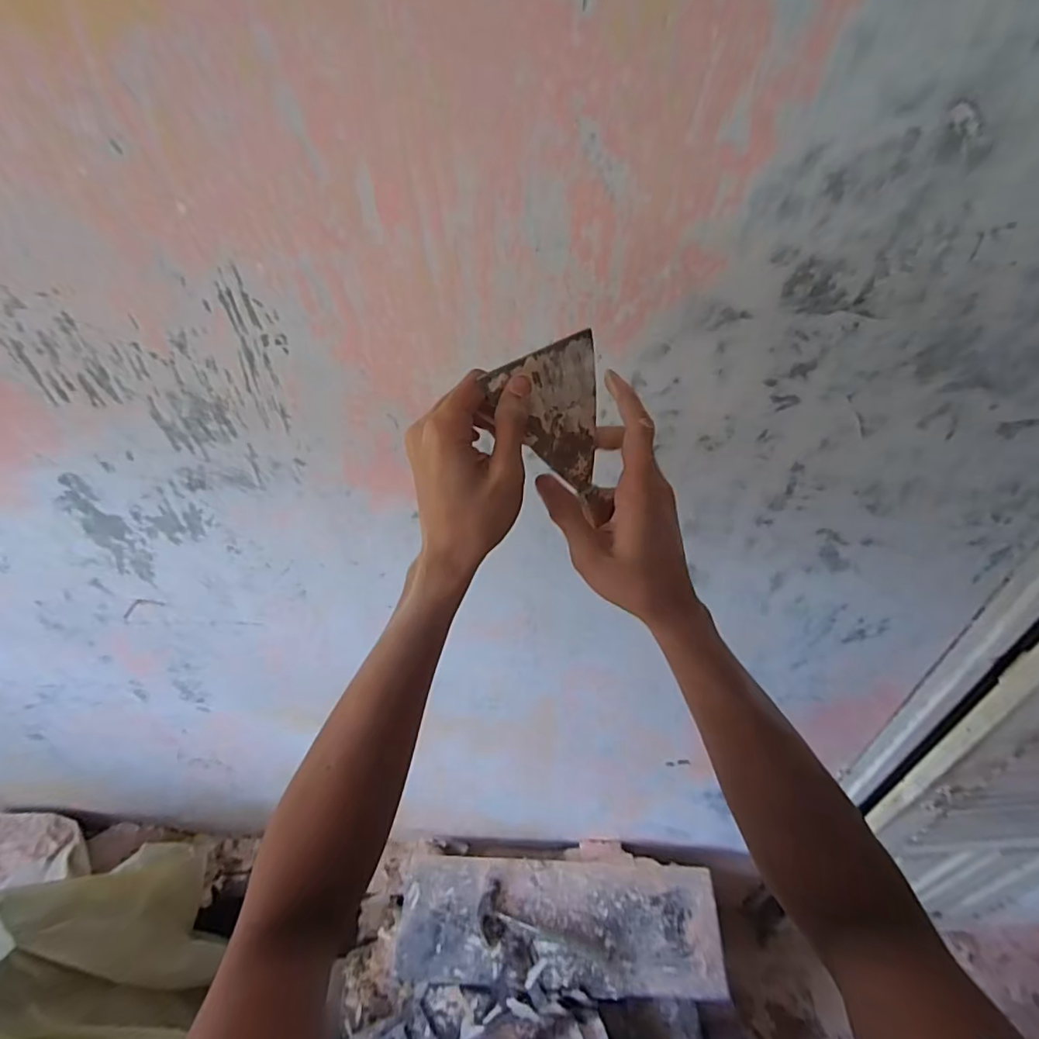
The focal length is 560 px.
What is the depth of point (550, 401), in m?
0.367
